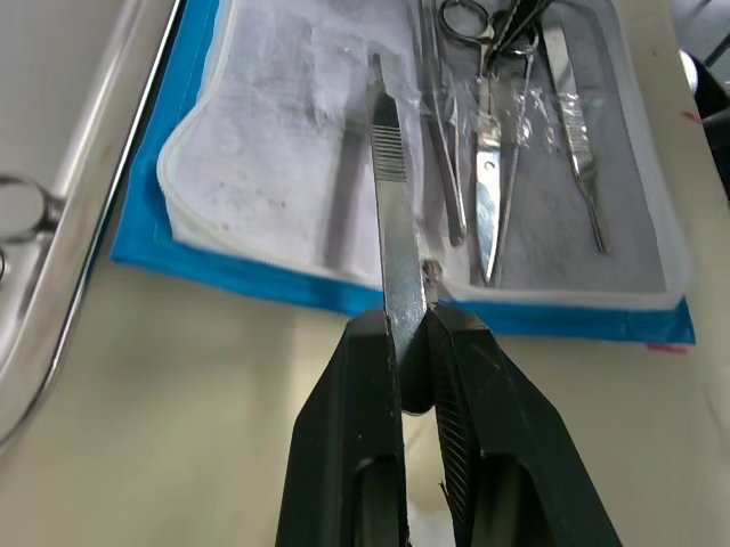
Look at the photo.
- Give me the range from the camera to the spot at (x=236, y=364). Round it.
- approx. 14 centimetres
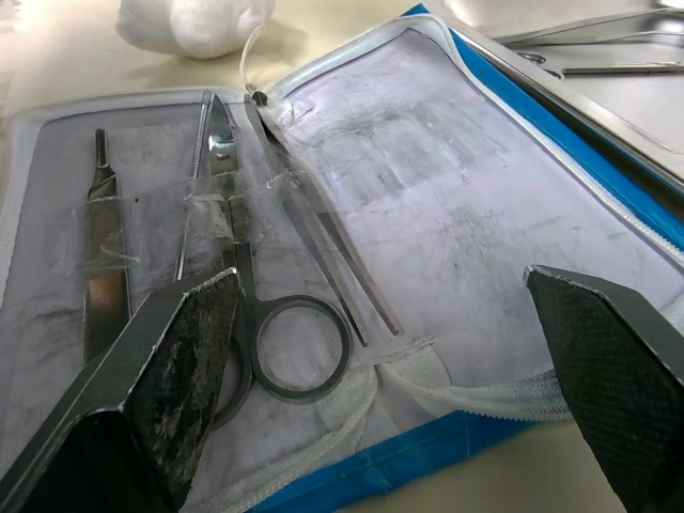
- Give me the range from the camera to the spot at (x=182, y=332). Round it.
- approx. 7 centimetres
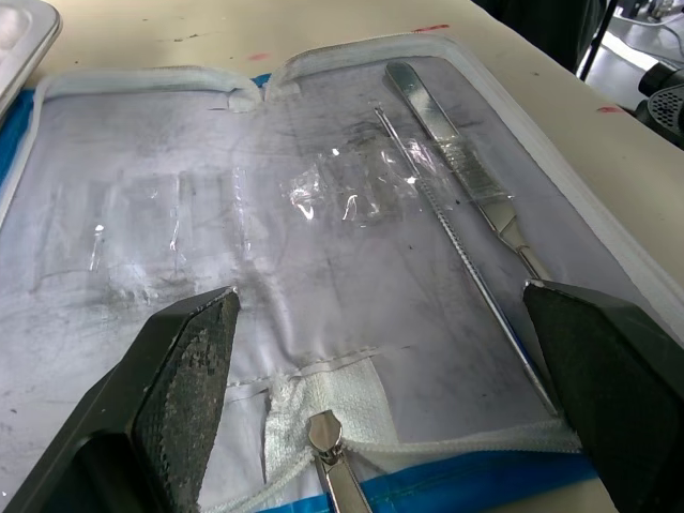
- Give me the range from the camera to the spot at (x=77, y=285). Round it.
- approx. 11 centimetres
